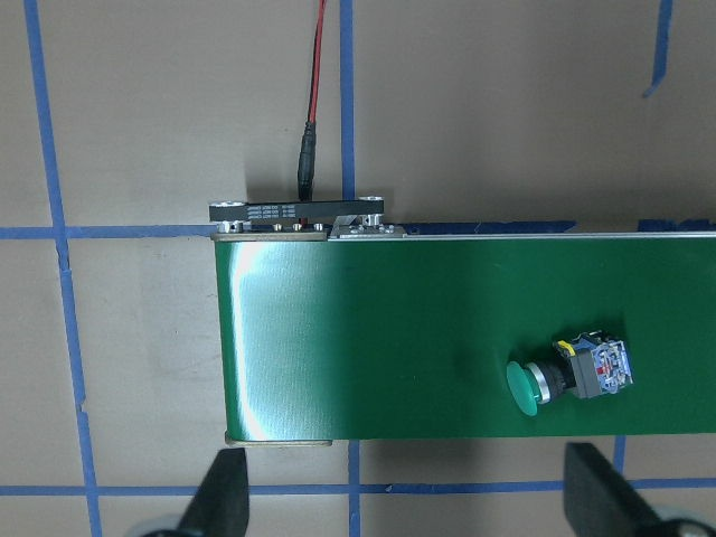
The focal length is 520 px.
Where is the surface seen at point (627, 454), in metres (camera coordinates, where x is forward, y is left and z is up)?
(0.468, -0.240, -0.166)

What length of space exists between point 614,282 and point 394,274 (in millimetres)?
154

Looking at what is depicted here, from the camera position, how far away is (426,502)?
0.477 m

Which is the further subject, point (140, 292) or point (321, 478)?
point (321, 478)

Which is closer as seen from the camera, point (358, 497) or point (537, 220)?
point (537, 220)

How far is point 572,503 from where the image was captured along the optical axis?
14.0 centimetres

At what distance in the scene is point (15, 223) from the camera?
1.396ft

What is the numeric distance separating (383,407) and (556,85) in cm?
28.2

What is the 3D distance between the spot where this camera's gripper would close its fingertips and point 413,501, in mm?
355

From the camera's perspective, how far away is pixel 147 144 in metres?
0.413

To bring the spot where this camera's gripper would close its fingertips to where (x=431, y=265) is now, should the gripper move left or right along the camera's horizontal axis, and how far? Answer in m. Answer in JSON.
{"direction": "right", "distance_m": 0.036}

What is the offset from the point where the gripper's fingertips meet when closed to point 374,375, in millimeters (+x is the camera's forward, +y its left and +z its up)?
(214, 3, -18)

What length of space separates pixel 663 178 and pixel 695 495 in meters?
0.295

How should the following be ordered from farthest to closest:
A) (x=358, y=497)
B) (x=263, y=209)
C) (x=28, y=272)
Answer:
1. (x=358, y=497)
2. (x=28, y=272)
3. (x=263, y=209)

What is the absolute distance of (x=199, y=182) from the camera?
0.420 meters

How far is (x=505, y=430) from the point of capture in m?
0.382

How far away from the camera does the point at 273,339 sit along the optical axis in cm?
36.9

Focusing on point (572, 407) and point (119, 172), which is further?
point (119, 172)

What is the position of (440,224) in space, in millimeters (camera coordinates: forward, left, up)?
(426, -65, 38)

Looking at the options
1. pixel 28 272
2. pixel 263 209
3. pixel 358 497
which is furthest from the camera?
pixel 358 497

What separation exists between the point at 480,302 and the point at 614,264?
0.315 feet

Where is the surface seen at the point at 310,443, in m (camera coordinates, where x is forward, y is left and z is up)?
(0.382, 0.037, -0.127)

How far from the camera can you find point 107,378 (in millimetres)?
453

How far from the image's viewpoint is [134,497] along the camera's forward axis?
47.6cm

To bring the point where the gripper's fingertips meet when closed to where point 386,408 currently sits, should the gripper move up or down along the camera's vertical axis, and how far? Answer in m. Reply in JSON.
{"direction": "down", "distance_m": 0.043}

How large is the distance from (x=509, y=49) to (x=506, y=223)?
0.440 feet
